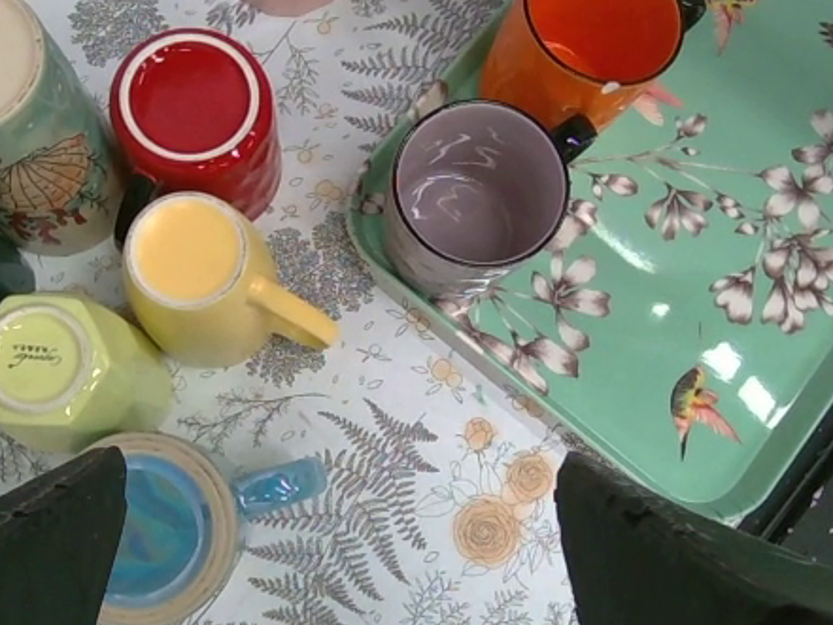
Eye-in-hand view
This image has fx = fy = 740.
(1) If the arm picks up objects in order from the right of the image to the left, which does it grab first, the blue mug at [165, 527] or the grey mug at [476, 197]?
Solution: The grey mug.
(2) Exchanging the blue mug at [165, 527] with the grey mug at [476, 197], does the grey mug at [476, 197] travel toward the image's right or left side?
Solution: Left.
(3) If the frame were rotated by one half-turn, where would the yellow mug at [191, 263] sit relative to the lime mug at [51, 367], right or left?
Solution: Left.
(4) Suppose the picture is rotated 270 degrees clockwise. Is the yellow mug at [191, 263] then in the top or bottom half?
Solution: Bottom.
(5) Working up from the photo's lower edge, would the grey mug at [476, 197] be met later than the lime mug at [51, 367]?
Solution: Yes.
